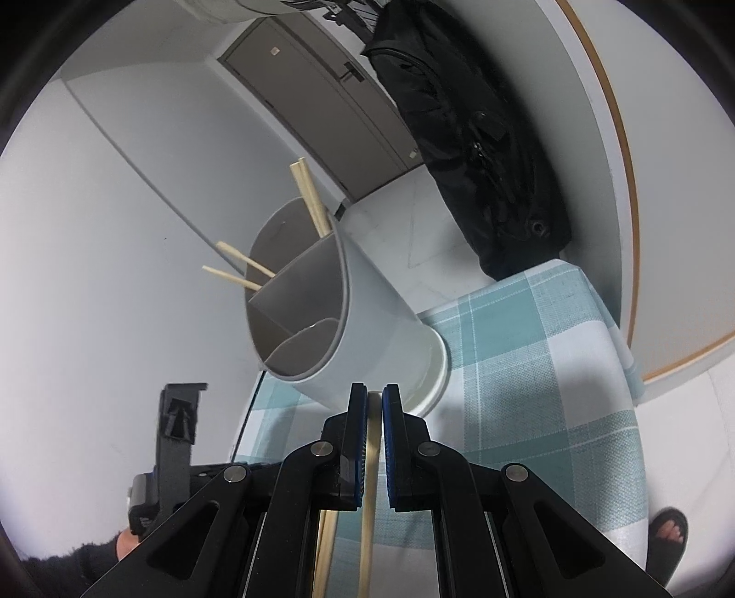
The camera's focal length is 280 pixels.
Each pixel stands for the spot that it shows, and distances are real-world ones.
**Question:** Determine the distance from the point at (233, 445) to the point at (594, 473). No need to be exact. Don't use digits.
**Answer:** One hundred twenty-six centimetres.

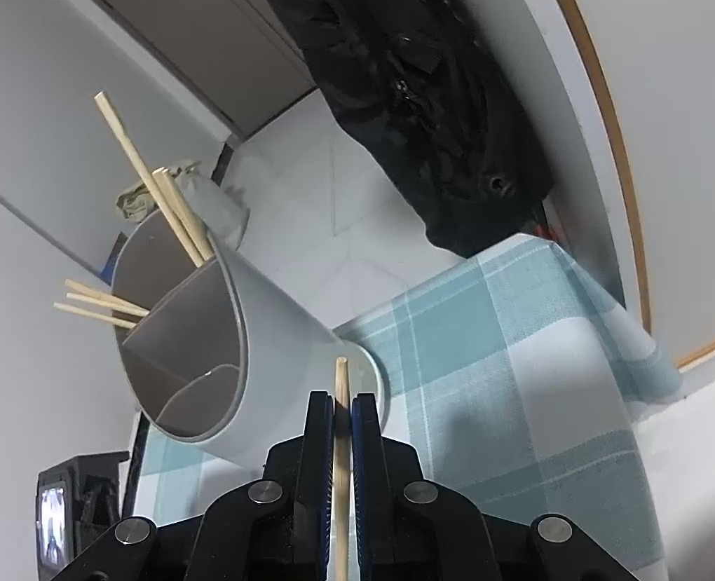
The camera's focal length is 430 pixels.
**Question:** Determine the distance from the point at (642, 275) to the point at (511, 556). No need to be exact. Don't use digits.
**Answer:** Twenty-nine centimetres.

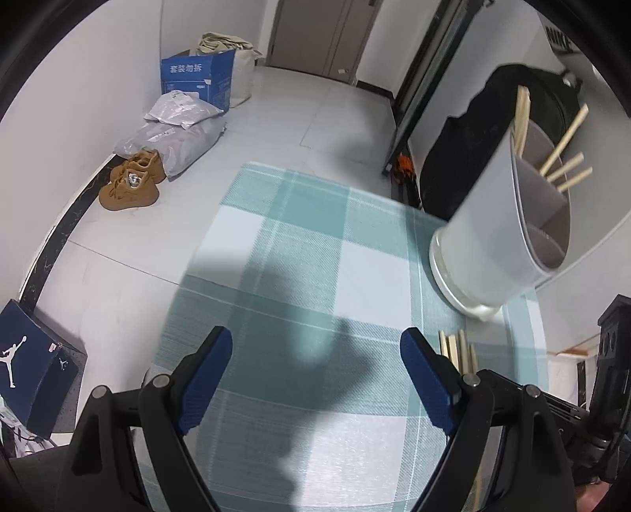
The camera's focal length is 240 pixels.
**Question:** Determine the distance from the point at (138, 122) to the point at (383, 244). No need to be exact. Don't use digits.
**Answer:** One hundred fourteen centimetres.

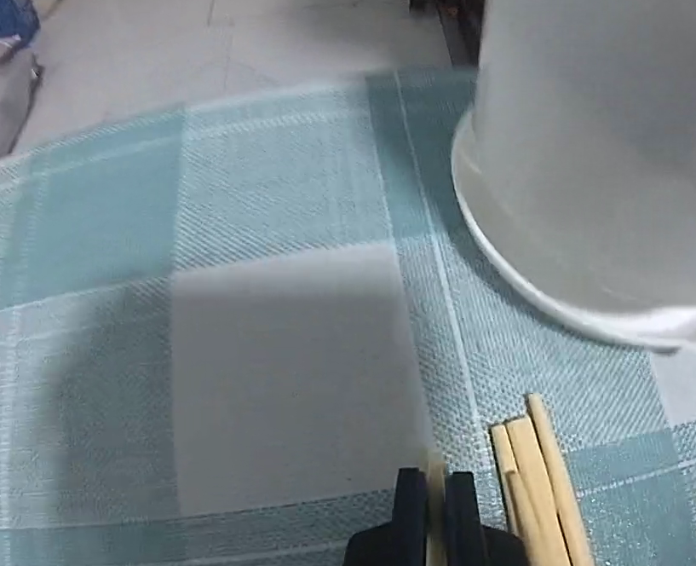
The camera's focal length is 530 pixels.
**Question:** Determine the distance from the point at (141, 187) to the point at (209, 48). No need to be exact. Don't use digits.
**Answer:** Eighty-four centimetres.

